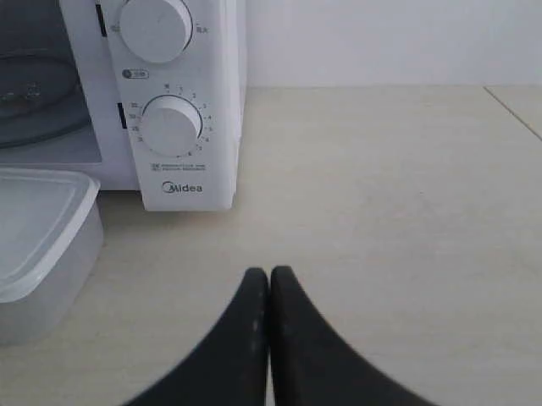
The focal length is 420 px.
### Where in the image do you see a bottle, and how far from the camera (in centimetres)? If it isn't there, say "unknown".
unknown

### Tell me if the point at column 88, row 352 is nearer to the camera than 69 centimetres.
yep

### Can the camera see the dials right now?
yep

